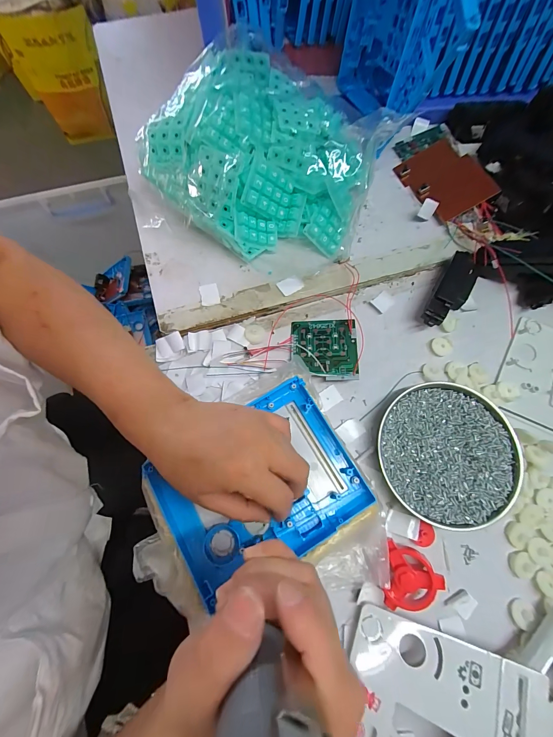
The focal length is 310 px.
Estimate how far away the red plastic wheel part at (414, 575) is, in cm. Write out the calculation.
Opposite edges: (392, 539), (392, 610)
Physical size ≈ 6.4 cm
Size in the image = 610 - 539 = 71 px
Distance from the camera = focal length * physical size / size in the image = 310 * 6.4 / 71 = 27.9 cm
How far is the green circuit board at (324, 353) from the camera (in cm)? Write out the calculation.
Opposite edges: (290, 349), (357, 349)
Physical size ≈ 7.5 cm
Size in the image = 357 - 290 = 67 px
Distance from the camera = focal length * physical size / size in the image = 310 * 7.5 / 67 = 34.7 cm
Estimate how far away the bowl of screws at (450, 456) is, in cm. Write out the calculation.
Opposite edges: (450, 383), (450, 530)
Physical size ≈ 14.9 cm
Size in the image = 530 - 383 = 147 px
Distance from the camera = focal length * physical size / size in the image = 310 * 14.9 / 147 = 31.4 cm
